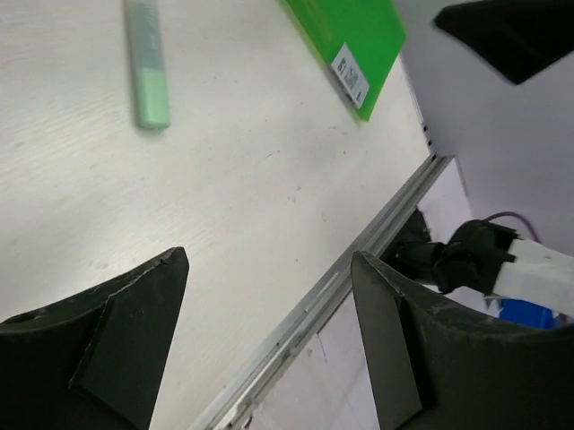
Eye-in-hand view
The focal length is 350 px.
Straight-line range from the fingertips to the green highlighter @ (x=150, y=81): 0.200m.
